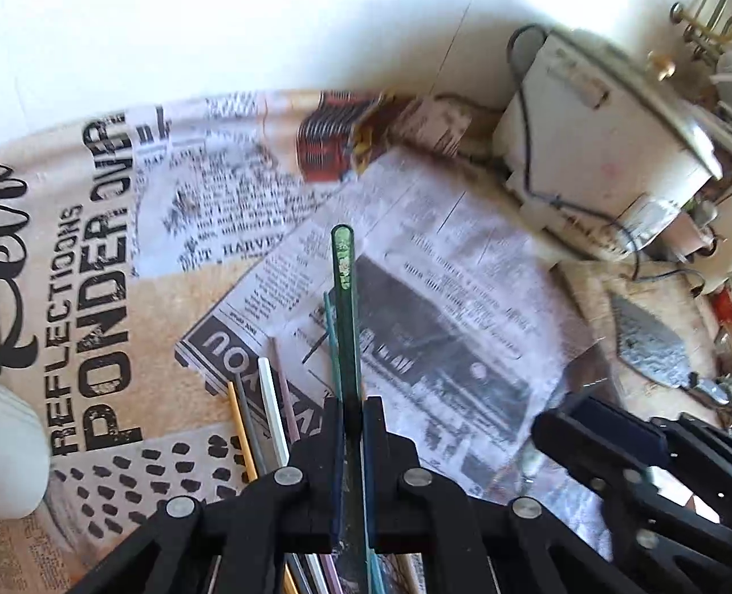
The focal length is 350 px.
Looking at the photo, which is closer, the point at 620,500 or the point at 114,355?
the point at 620,500

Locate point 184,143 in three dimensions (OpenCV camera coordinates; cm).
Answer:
(-17.3, -15.2, 28.5)

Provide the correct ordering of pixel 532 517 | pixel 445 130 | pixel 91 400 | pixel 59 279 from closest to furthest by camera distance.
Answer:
1. pixel 532 517
2. pixel 91 400
3. pixel 59 279
4. pixel 445 130

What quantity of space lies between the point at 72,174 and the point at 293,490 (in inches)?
13.75

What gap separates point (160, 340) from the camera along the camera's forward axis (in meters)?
0.192

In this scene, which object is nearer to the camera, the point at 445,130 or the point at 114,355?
the point at 114,355

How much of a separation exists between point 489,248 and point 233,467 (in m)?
0.278

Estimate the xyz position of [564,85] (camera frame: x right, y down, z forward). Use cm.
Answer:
(18.8, -20.4, 24.8)

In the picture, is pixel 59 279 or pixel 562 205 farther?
pixel 562 205

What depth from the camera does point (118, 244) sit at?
218 mm

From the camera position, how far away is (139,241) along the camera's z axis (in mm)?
225

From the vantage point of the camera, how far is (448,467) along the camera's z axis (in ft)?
0.653

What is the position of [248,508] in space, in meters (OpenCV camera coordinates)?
(-0.025, 0.046, 0.063)

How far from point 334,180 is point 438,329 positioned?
0.164 metres

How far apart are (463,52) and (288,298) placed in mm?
344

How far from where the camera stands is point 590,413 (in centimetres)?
12.3

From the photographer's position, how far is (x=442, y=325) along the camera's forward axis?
0.253m

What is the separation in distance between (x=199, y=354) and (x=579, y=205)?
1.181ft

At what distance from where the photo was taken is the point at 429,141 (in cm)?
34.9

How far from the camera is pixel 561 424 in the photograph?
0.114 m

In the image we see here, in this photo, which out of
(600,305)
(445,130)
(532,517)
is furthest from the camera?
(445,130)

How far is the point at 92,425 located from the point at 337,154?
1.030 ft

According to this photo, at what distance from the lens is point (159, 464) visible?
0.507 feet
